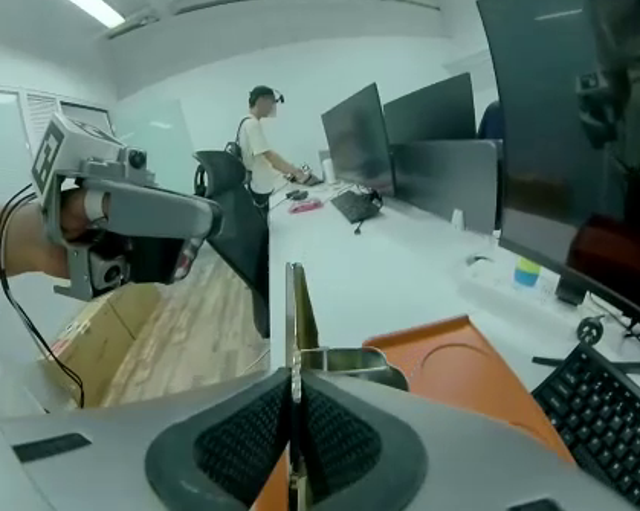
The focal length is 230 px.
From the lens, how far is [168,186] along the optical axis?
265.3 centimetres

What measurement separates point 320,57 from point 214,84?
1437 millimetres

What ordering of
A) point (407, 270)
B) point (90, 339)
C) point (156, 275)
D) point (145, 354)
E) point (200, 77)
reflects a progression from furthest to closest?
point (200, 77) > point (145, 354) > point (90, 339) > point (407, 270) > point (156, 275)

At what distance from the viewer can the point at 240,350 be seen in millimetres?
1395

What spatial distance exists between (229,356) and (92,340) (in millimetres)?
1040

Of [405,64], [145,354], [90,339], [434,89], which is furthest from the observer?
[405,64]

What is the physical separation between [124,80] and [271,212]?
10.657ft

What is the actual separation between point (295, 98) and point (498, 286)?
316.0 cm

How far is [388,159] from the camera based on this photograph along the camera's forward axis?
72.7cm

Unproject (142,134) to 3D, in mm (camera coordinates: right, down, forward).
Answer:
(-2322, -1637, 2334)

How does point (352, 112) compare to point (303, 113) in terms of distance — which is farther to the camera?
point (303, 113)

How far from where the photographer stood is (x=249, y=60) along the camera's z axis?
2.362m

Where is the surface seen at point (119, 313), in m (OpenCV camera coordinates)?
(-1.664, 0.499, 1.487)

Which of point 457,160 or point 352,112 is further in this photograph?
point 352,112

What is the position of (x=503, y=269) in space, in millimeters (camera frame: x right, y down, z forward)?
(365, 27, 404)

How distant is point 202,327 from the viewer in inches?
65.48

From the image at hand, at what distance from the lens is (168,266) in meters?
0.191

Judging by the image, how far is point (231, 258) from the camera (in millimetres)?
707

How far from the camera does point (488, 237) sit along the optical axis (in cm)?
57.7

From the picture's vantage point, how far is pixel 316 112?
2.755m

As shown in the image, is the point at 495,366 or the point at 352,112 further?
the point at 352,112

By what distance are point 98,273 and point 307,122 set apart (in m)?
3.171

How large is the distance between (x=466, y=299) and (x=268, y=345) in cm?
128.6
